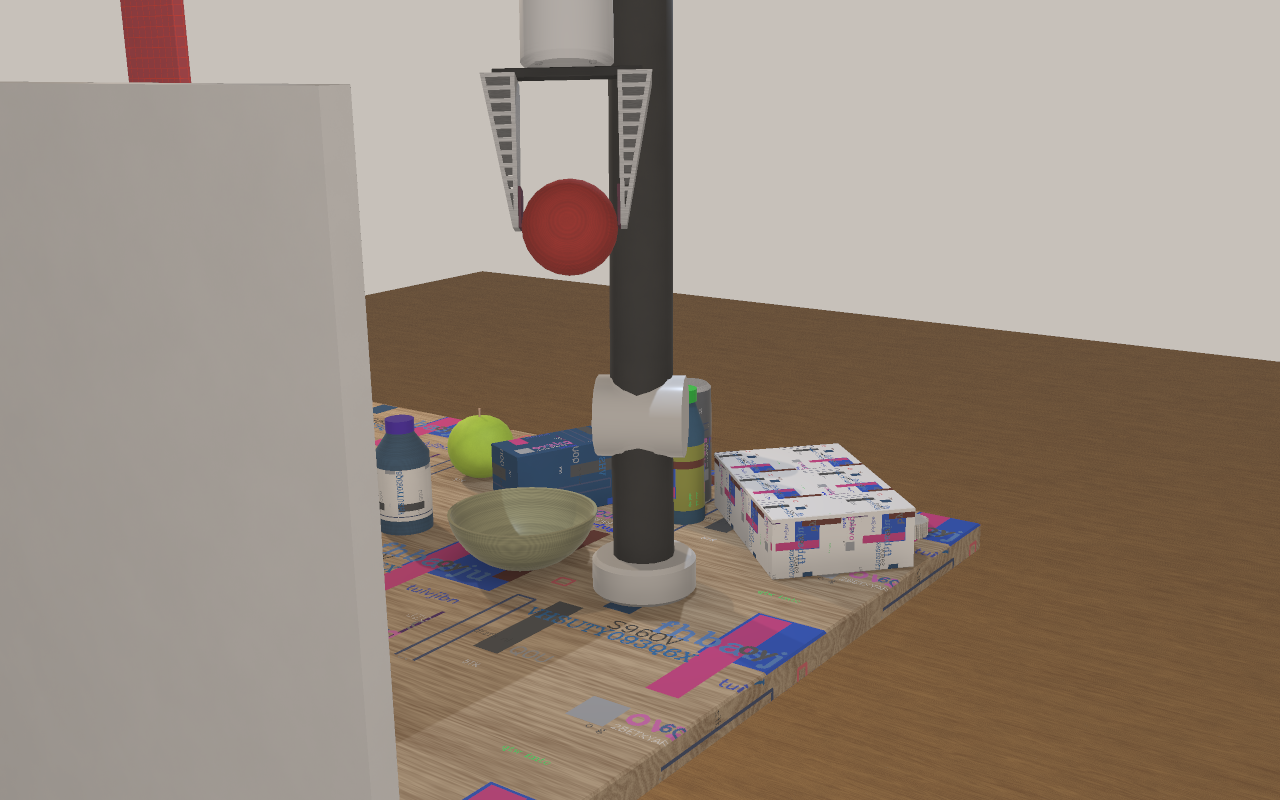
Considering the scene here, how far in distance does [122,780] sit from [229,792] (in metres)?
0.120

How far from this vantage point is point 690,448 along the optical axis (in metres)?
1.427

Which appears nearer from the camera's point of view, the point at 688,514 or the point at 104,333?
the point at 104,333

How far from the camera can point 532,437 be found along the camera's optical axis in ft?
4.948

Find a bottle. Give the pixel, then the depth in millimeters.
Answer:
(404, 479), 1416 millimeters

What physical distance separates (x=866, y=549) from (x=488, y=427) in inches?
19.28

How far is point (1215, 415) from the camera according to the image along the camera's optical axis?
181.50 inches

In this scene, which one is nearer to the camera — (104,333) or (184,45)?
(104,333)

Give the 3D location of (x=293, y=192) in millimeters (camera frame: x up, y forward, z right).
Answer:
(102, 679, -170)

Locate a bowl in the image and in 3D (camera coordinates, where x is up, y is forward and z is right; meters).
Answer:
(522,520), at (-0.123, 1.408, -0.120)

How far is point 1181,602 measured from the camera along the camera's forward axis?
3.114 m

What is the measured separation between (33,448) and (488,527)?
570mm

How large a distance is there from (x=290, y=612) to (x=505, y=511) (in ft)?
2.150

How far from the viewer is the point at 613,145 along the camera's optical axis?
118.9 cm

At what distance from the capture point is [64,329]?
0.831 m

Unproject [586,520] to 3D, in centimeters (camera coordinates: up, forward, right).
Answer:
(-11.5, 131.6, -5.1)

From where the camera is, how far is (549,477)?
1465 mm

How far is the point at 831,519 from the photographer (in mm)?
1292
